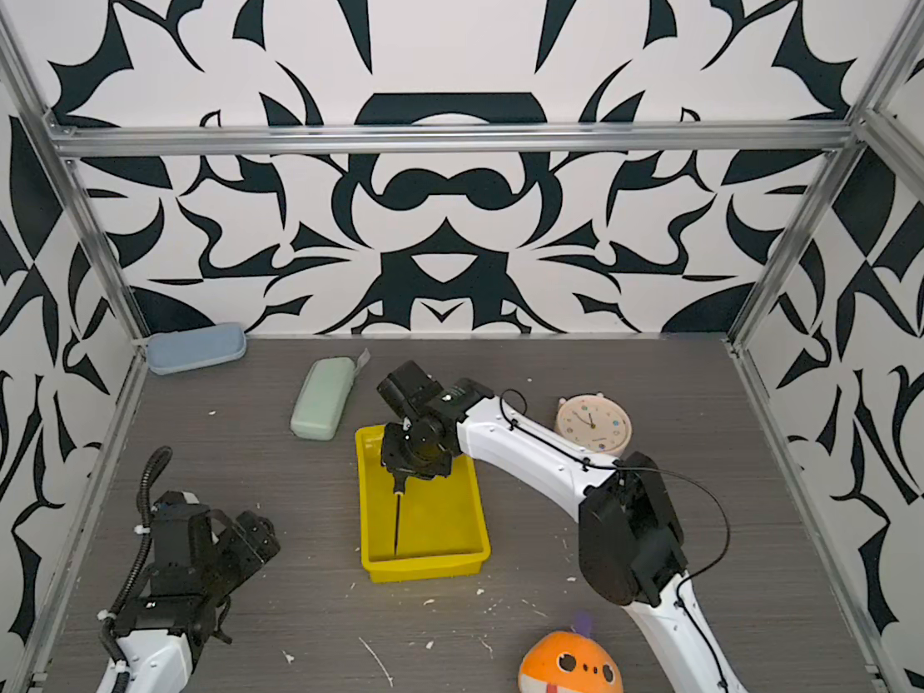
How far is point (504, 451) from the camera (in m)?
0.68
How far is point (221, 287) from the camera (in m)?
1.20
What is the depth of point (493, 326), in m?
1.27
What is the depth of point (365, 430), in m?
1.01
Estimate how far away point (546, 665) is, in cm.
76.8
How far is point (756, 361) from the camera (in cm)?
125.5
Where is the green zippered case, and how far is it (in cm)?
(320, 406), 108.5 cm
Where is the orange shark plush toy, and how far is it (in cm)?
(568, 677), 75.1 cm
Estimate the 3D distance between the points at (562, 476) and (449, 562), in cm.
31.1
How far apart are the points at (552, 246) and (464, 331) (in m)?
0.25
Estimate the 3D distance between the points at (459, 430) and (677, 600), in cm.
28.0
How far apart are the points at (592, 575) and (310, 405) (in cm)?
61.2
